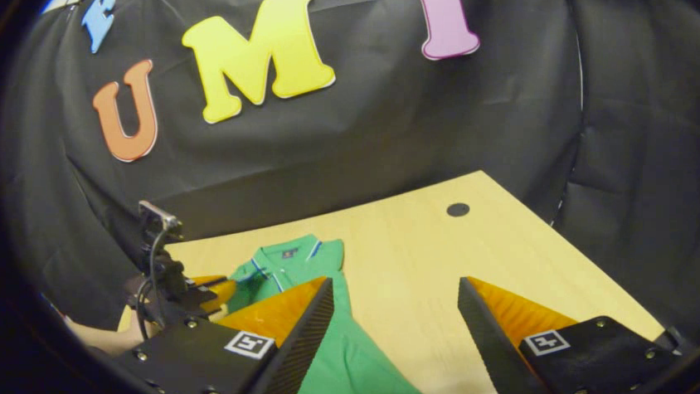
**Question:** Please determine how far apart the surface at 398,71 and the table seen at 433,250 are.
**Answer:** That's roughly 17.5 inches.

**Question:** Please determine how far apart the surface at 308,0 and the surface at 328,139 are.
**Answer:** That's roughly 15.5 inches.

**Question:** Please determine how far apart the surface at 279,133 and the surface at 214,20 are.
**Answer:** That's roughly 15.6 inches.

**Question:** Please determine how far apart the surface at 335,359 and the surface at 229,37 are.
**Answer:** That's roughly 30.2 inches.

**Question:** how far away is the table seen at 433,250 from the camera in this shot
**Answer:** 19.2 inches.

**Question:** Between the surface at 398,71 and the surface at 335,359, which is nearer the lens?
**Answer:** The nearer one is the surface at 335,359.

**Question:** Guess how far the surface at 229,37 is from the lens.
**Answer:** Roughly 18.9 inches.

